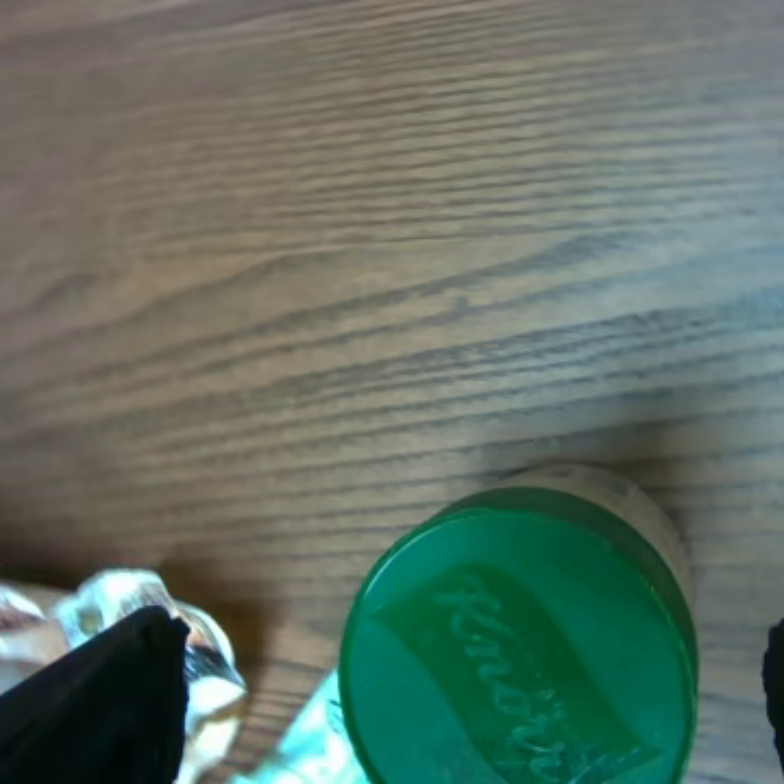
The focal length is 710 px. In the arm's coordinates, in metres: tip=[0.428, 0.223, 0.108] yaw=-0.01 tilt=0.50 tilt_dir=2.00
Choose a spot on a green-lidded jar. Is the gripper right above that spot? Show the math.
Green-lidded jar: at (521, 652)
Going straight down, the gripper lands at: (530, 593)
Gap right in the picture ≈ -0.002 m
Gap up in the picture ≈ -0.010 m
Picture right, in the arm's axes = (cos(yaw), sin(yaw)) = (cos(-0.01), sin(-0.01)) = (1.000, -0.010)
Picture up, in the arm's axes = (-sin(yaw), cos(yaw)) = (0.010, 1.000)
Move = gap right × picture right + gap up × picture up = -0.002 × (1.000, -0.010) + (-0.010) × (0.010, 1.000) = (-0.002, -0.010) m
New position = tip + move = (0.428, 0.223) + (-0.002, -0.010) = (0.426, 0.213) m
Distance to move = √((-0.002)² + (-0.010)²) = 0.010 m
Lined up (within 0.02 m)? 0.010 < 0.02, so yes
